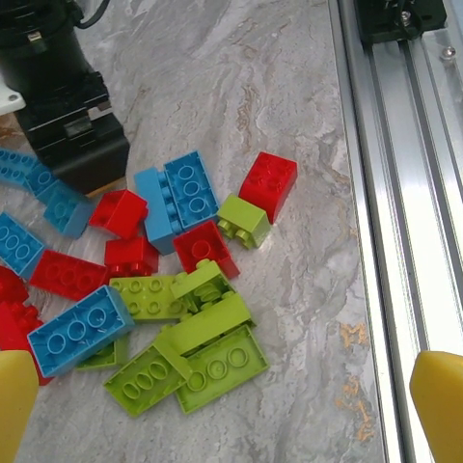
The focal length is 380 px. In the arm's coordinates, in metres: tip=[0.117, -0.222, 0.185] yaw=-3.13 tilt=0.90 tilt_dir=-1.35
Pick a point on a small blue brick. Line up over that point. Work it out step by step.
Small blue brick: at (99, 318)
Where the gripper would land: (292, 392)
Gap right in the picture ≈ -0.121 m
Gap up in the picture ≈ 0.046 m
Picture right, in the arm's axes = (cos(yaw), sin(yaw)) = (cos(-3.13), sin(-3.13)) = (-1.000, -0.012)
Picture up, in the arm's axes = (-sin(yaw), cos(yaw)) = (0.012, -1.000)
Move = gap right * picture right + gap up * picture up = -0.121 * (-1.000, -0.012) + 0.046 * (0.012, -1.000) = (0.122, -0.045) m
Goal = tip + move = (0.117, -0.222) + (0.122, -0.045) = (0.239, -0.267) m
Length of the move = sqrt(0.122^2 + (-0.045)^2) = 0.130 m
Lined up before the move (within 0.02 m)? 0.130 >= 0.02, so no
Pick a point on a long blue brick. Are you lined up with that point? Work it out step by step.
Long blue brick: at (161, 222)
Where the gripper would land: (292, 392)
Gap right in the picture ≈ -0.084 m
Gap up in the picture ≈ 0.117 m
Picture right, in the arm's axes = (cos(yaw), sin(yaw)) = (cos(-3.13), sin(-3.13)) = (-1.000, -0.012)
Picture up, in the arm's axes = (-sin(yaw), cos(yaw)) = (0.012, -1.000)
Move = gap right * picture right + gap up * picture up = -0.084 * (-1.000, -0.012) + 0.117 * (0.012, -1.000) = (0.085, -0.116) m
Goal = tip + move = (0.117, -0.222) + (0.085, -0.116) = (0.202, -0.338) m
Length of the move = sqrt(0.085^2 + (-0.116)^2) = 0.144 m
Lined up (within 0.02 m)? 0.144 >= 0.02, so no
